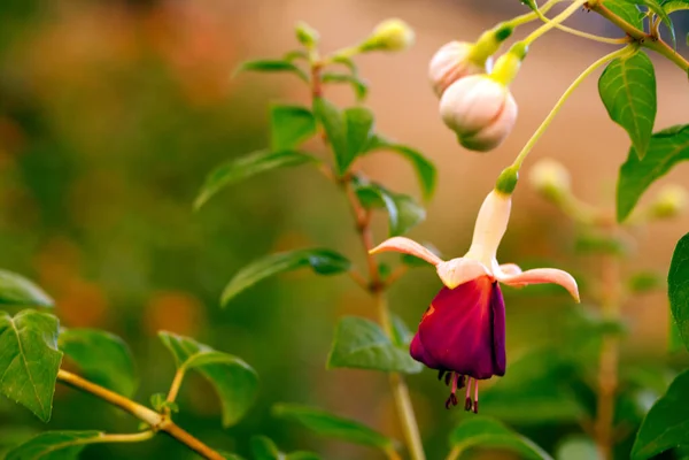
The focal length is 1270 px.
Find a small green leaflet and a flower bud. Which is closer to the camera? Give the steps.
Small green leaflet: pixel (283, 266), depth ≈ 37.9 cm
Flower bud: pixel (479, 112), depth ≈ 30.5 cm
Depths: 30.5 < 37.9
Closer to the camera: flower bud
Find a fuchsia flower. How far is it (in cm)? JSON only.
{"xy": [472, 303], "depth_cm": 29.4}
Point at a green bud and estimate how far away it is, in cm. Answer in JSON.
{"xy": [388, 37], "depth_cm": 44.8}
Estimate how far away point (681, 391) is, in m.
0.314
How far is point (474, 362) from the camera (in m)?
0.291
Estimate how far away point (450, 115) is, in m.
0.308
